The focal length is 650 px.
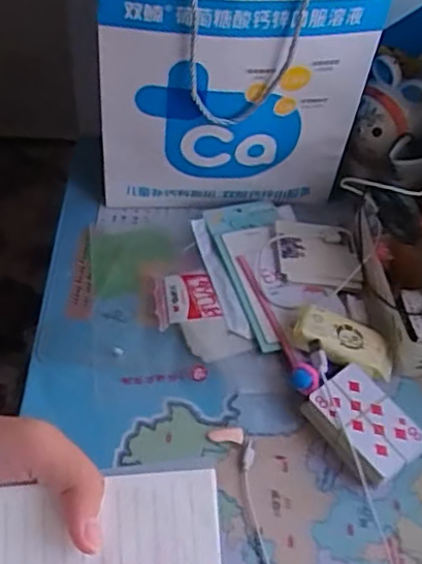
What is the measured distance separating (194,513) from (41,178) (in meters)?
1.47

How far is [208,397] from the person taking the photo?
2.012 ft

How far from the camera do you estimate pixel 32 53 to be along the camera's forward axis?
1419mm

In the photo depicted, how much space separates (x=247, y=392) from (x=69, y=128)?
1174mm

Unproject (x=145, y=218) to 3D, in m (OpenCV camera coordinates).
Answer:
(-0.075, -0.073, 0.744)

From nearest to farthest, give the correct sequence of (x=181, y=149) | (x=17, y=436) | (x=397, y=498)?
(x=17, y=436), (x=397, y=498), (x=181, y=149)

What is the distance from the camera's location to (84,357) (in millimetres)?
629

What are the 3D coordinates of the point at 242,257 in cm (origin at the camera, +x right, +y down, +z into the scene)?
(3.3, -2.6, 68.2)

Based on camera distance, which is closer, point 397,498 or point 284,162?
point 397,498

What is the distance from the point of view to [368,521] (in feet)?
1.86

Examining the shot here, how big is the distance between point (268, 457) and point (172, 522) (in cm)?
29.6

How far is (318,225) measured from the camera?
0.72m

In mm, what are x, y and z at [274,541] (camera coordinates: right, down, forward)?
(49, 204, 552)

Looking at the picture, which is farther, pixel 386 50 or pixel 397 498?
pixel 386 50

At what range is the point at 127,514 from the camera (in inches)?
11.93

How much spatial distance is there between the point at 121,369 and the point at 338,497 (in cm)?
21.8

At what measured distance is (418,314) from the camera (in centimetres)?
60.5

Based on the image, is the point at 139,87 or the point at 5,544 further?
the point at 139,87

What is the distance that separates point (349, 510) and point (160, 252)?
0.30m

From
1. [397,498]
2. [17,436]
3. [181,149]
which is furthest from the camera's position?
[181,149]

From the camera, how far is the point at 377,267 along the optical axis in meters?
0.66

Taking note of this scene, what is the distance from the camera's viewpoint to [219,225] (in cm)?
71.4
